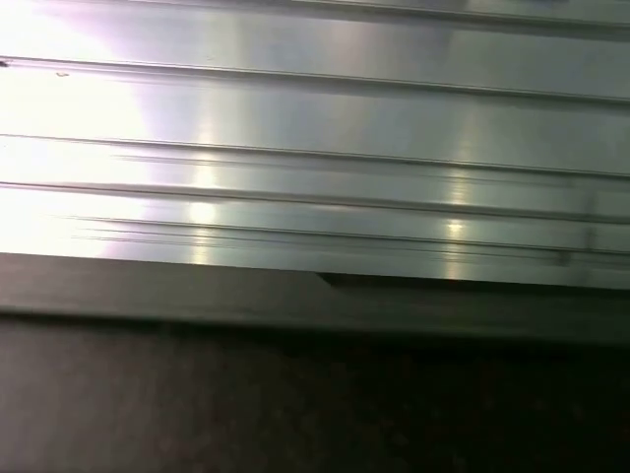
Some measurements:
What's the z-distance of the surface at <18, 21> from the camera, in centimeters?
~19.5 cm.
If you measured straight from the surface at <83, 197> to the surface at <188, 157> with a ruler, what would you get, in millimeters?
~67 mm.
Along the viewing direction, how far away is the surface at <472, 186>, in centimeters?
~21.6 cm.
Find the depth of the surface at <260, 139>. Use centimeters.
~20.0 cm.
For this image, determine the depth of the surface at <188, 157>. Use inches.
~8.0 in.
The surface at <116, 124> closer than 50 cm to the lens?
Yep.
